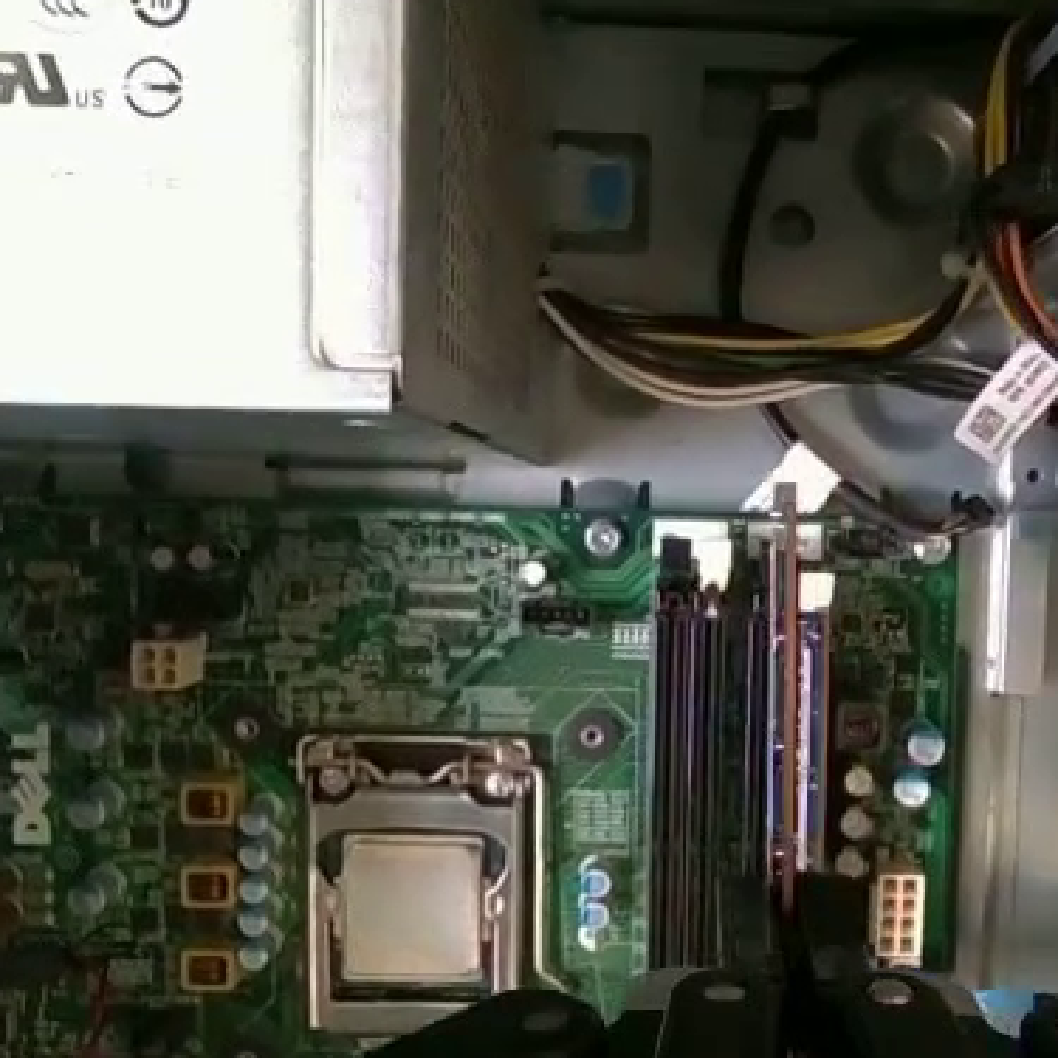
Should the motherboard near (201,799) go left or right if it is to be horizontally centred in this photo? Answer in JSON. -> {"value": "right"}
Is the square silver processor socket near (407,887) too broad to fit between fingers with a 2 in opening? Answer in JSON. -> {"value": false}
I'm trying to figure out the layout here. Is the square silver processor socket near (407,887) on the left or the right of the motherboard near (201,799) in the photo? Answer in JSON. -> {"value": "right"}
